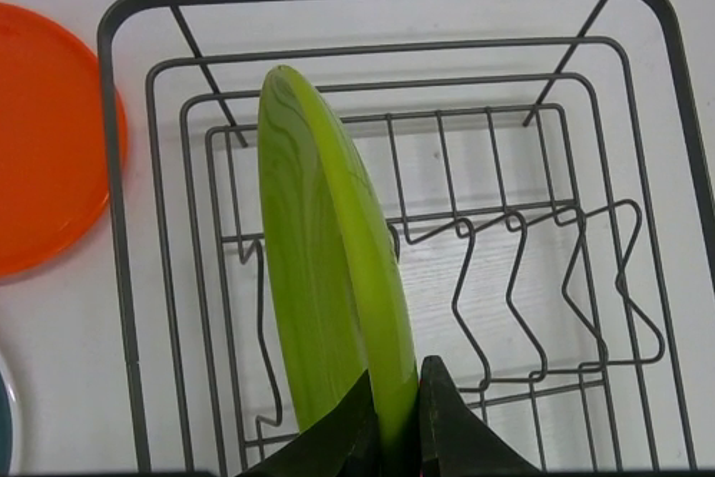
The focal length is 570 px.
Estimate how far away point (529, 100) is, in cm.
36.5
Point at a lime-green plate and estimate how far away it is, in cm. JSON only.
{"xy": [334, 277], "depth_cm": 18.9}
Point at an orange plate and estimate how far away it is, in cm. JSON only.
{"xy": [35, 126], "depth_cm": 30.6}
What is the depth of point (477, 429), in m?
0.095
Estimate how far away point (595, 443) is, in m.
0.348
